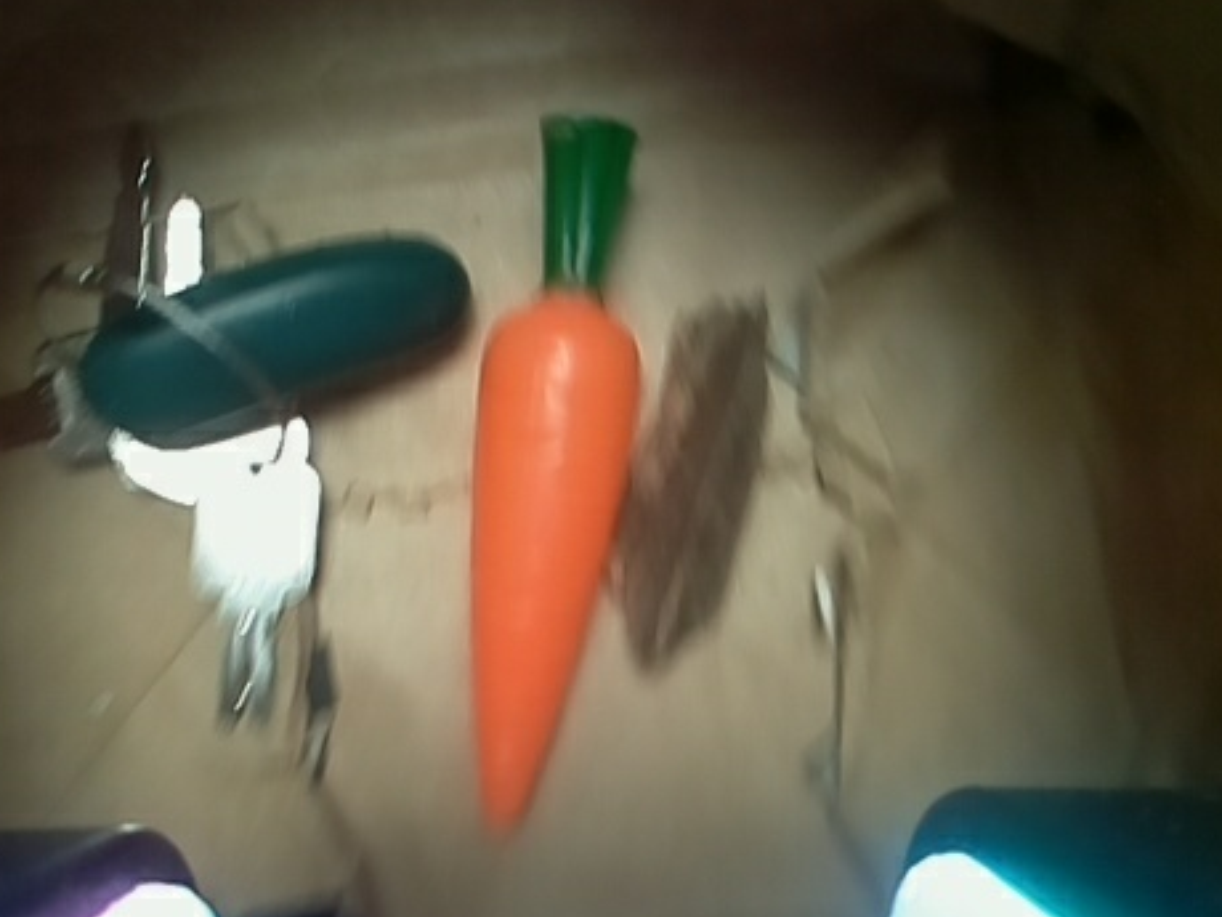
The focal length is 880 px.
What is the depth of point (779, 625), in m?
0.17
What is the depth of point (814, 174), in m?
0.18
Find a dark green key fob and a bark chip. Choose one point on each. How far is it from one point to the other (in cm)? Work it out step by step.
Dark green key fob: pixel (274, 336), depth ≈ 16.3 cm
Bark chip: pixel (694, 479), depth ≈ 17.4 cm
Offset across the image ≈ 8.4 cm
Depth offset = 17.4 - 16.3 = 1.1 cm
Total distance = √(offset across the image² + depth offset²) = √(8.4² + 1.1²) = 8.5 cm
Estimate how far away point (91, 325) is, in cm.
17.3
